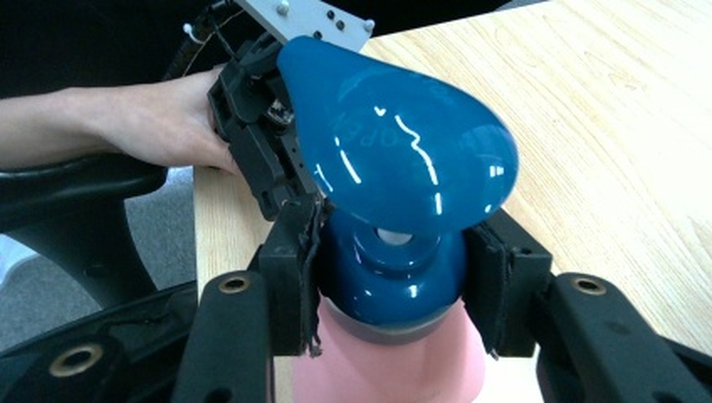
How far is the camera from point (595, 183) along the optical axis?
0.893 ft

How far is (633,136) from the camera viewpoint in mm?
298

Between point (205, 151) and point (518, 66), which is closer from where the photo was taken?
point (205, 151)

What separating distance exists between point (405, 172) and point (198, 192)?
0.27 m

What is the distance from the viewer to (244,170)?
21.9 centimetres

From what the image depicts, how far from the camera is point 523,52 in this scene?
37.4cm

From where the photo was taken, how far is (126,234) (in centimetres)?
37.3

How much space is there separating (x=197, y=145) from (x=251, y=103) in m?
0.05

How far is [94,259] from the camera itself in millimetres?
367

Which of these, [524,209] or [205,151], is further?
[524,209]

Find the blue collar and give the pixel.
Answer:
(395,277)

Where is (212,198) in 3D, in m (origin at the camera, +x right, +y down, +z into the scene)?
(-0.112, -0.002, 0.286)

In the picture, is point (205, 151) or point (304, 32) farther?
point (205, 151)

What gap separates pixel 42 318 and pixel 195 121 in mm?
1111

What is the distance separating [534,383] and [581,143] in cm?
19.8

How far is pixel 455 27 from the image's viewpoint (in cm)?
41.0

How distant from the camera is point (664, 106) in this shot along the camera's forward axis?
1.038 ft

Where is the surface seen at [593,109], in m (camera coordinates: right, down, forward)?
(0.210, -0.080, 0.319)
